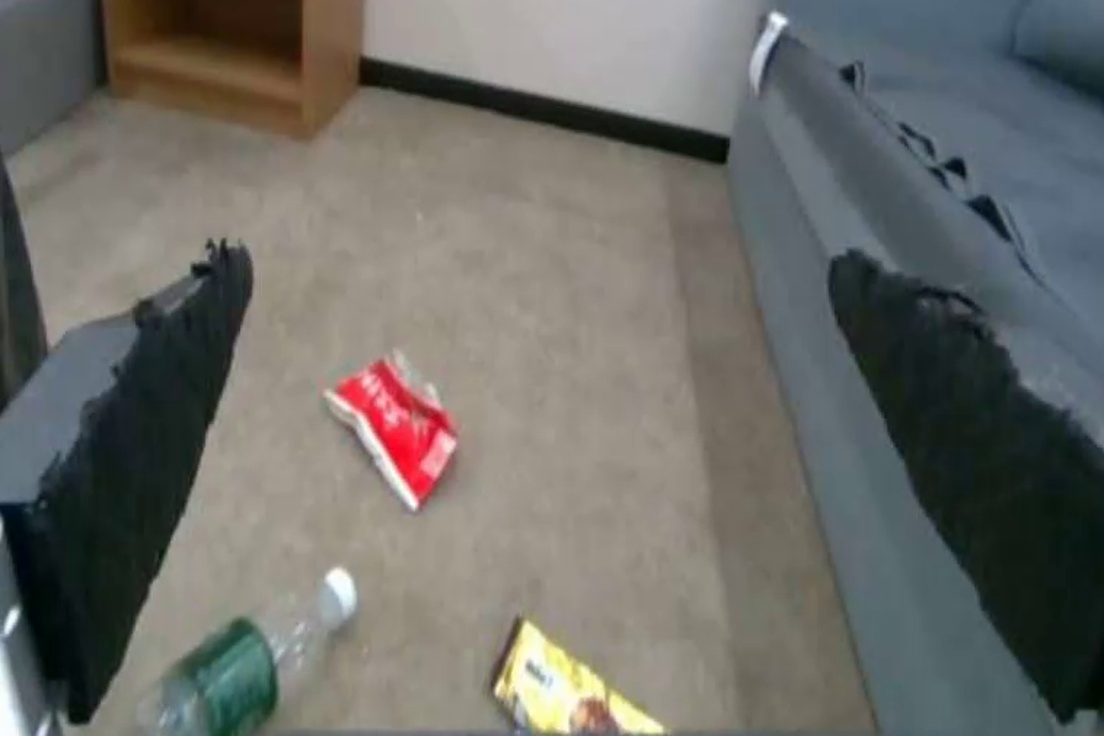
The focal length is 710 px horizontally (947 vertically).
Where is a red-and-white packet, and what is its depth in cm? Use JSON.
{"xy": [396, 429], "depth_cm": 74.9}
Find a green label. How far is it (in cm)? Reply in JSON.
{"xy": [239, 668], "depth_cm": 48.3}
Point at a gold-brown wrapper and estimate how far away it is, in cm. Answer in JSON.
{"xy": [571, 682], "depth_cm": 56.1}
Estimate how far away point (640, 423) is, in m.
0.856
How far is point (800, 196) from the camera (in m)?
0.891
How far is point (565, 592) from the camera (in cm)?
65.5
